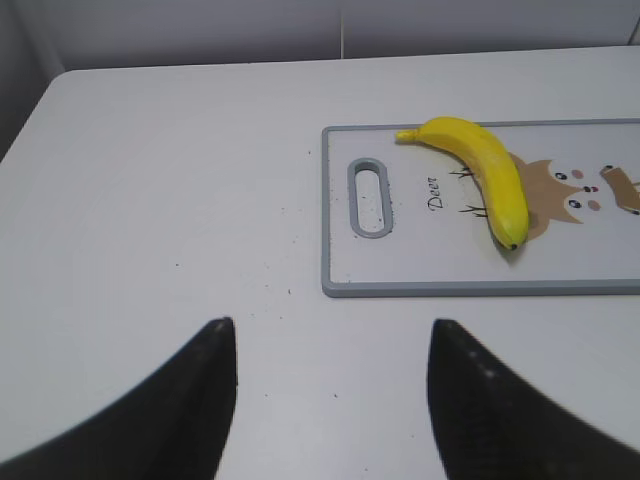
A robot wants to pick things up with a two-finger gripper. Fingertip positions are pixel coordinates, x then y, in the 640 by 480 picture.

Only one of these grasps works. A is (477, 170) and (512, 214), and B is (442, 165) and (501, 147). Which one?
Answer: B

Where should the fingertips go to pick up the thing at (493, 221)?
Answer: [[465, 196], [538, 229]]

